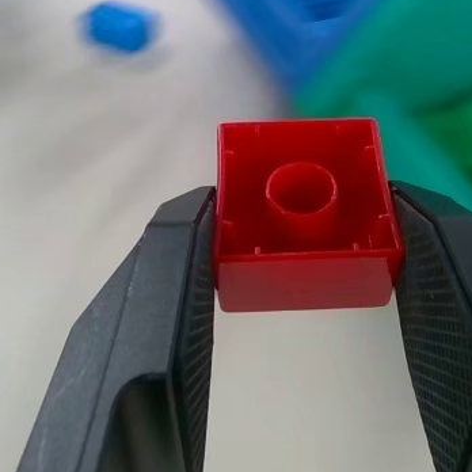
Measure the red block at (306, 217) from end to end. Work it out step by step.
True size ~ 3.4 cm
Edge pixels: (304, 119), (309, 308)
Size in pixels = sqrt((309 - 304)**2 + (308 - 119)**2) = 189 px
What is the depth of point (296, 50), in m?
0.21
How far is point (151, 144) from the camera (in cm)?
24.4
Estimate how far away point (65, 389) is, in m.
0.06
